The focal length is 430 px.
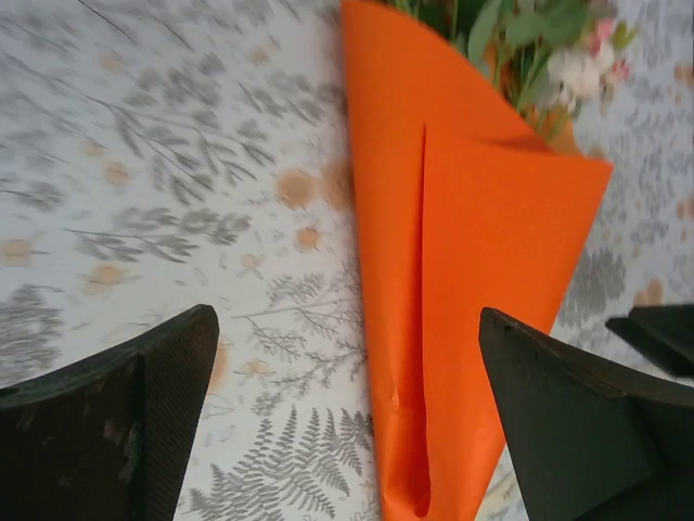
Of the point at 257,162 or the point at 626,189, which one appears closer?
the point at 257,162

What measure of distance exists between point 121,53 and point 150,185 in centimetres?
8.2

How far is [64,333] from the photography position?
24.8 cm

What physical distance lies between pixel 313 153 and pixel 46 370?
0.225 meters

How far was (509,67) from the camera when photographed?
40.3 cm

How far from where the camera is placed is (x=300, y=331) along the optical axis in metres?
0.322

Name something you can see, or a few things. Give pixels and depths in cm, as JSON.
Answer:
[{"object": "orange paper", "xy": [488, 250], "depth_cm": 35.7}]

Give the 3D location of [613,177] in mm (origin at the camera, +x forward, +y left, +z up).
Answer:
(532, -342, 106)

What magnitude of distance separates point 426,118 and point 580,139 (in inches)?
11.19

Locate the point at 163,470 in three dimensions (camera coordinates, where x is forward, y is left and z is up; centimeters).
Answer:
(10.7, 4.6, -5.3)

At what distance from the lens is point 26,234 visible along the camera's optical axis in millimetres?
239

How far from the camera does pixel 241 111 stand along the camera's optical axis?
299mm

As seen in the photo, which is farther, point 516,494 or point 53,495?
point 516,494

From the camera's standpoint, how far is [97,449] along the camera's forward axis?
7.9cm

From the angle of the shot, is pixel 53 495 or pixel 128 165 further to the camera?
pixel 128 165

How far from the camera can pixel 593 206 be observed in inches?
16.37

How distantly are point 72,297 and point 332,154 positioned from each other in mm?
204

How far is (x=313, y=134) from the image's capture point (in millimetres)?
327
